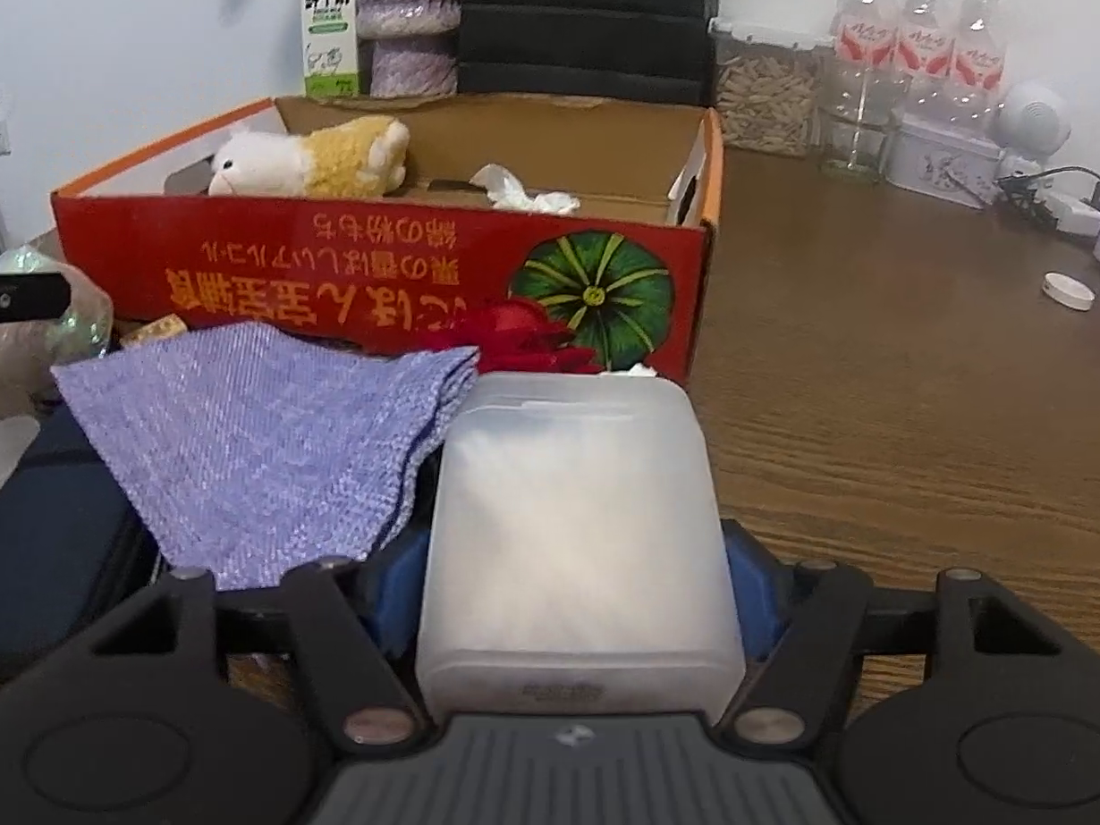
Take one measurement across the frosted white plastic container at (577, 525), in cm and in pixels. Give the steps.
Real size ≈ 5.3 cm
Edge pixels: (430, 543), (726, 546)
Size in the image = √((726 - 430)² + (546 - 543)²) = 296 px
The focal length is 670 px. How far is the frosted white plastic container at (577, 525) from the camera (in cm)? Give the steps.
Depth = focal length · real size / size in the image = 670 · 5.3 / 296 = 12.0 cm
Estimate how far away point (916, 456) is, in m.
0.231
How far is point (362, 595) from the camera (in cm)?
9.1
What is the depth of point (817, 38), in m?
0.528
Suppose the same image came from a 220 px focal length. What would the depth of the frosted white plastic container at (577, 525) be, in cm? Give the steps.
Depth = focal length · real size / size in the image = 220 · 5.3 / 296 = 3.9 cm
